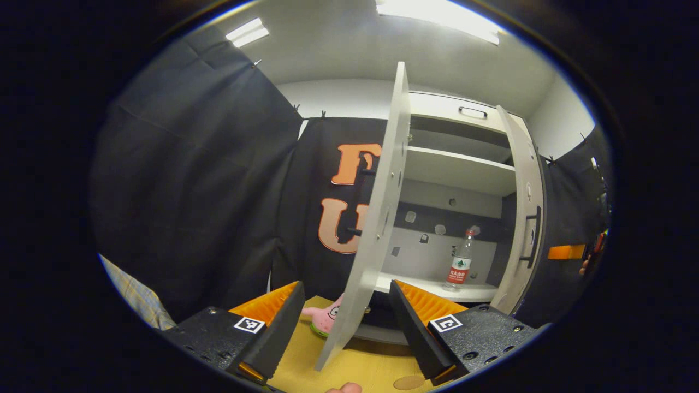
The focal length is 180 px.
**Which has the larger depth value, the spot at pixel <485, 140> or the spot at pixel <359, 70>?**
the spot at pixel <359, 70>

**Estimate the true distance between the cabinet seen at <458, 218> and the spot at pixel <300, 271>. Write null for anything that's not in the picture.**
about 91.6 centimetres

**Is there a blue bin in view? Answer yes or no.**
no

